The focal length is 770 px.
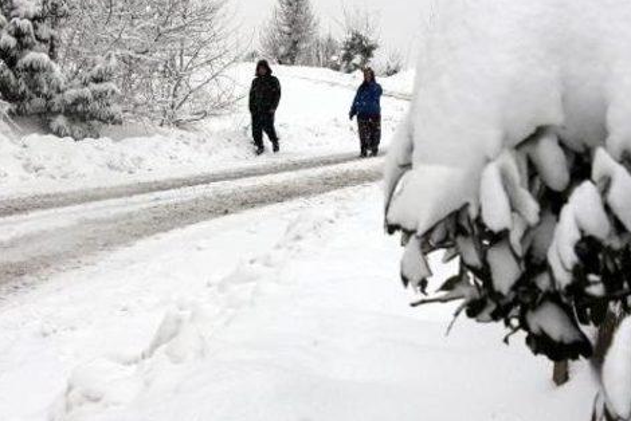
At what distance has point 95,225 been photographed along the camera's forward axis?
6912 millimetres

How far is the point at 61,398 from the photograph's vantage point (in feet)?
11.5

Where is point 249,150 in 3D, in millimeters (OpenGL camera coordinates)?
(-1248, 1124, -14546)

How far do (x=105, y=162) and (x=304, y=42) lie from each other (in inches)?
1726

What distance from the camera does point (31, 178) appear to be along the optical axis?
9941 mm

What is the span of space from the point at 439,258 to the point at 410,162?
2.92m

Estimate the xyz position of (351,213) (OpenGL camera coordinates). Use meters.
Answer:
(0.32, -0.03, -6.93)

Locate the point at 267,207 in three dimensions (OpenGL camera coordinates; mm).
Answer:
(-491, 34, -7984)

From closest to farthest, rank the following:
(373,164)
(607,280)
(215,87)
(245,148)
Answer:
(607,280), (373,164), (245,148), (215,87)

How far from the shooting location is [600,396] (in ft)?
4.66

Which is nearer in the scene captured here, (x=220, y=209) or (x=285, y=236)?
(x=285, y=236)

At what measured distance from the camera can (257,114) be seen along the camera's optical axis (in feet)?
46.4

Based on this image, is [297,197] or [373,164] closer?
[297,197]

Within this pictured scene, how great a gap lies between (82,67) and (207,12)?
3.90m

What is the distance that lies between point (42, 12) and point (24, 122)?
177 centimetres

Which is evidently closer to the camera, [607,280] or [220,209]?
[607,280]

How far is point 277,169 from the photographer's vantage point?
1125 centimetres

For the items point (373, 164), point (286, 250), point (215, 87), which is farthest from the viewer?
point (215, 87)

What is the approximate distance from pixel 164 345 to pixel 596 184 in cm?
274

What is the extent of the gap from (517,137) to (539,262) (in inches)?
9.8

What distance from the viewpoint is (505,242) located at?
152 cm

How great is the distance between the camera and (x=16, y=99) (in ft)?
40.6

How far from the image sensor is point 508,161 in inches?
57.8
